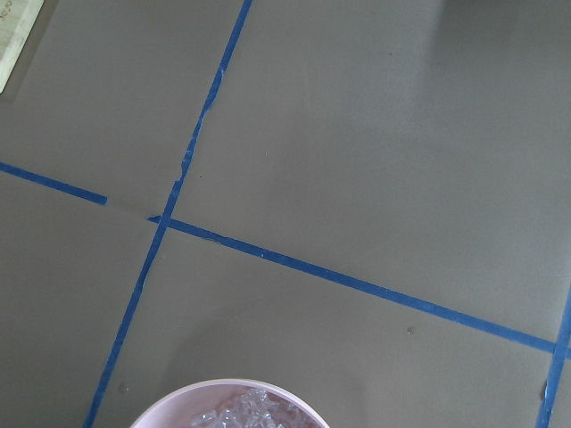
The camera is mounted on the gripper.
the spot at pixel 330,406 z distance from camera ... 39.0 cm
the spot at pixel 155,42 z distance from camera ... 48.1 cm
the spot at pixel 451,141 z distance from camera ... 41.7 cm
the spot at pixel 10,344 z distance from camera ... 44.3 cm
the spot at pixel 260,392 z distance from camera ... 35.9 cm
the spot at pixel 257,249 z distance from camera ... 42.5 cm
